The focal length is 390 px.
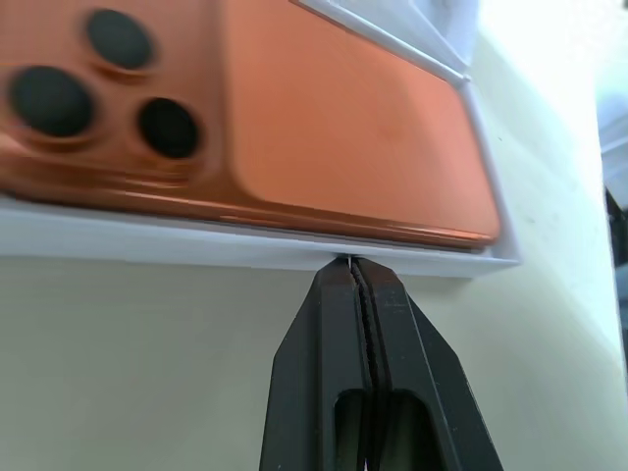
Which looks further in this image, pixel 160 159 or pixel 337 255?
pixel 337 255

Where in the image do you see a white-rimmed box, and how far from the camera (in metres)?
(245,247), 0.088 metres

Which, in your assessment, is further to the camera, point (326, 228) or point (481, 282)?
point (481, 282)

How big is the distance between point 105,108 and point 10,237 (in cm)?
3.0

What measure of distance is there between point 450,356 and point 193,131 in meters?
0.064

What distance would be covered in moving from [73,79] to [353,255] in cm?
7.0

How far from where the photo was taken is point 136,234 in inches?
2.99

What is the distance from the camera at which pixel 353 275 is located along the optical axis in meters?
0.080

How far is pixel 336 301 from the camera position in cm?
6.9

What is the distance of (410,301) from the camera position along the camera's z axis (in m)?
0.071

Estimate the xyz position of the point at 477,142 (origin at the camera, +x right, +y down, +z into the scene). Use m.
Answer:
(0.067, -0.039, 0.157)

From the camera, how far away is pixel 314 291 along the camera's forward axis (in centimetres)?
7.5

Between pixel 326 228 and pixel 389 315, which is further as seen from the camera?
pixel 326 228

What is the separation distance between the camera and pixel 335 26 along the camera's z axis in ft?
0.409

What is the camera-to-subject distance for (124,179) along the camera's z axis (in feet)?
0.231

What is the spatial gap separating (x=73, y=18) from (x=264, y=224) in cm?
5.3

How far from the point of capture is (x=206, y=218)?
81 millimetres

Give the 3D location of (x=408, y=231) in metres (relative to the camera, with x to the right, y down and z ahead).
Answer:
(0.026, -0.002, 0.106)
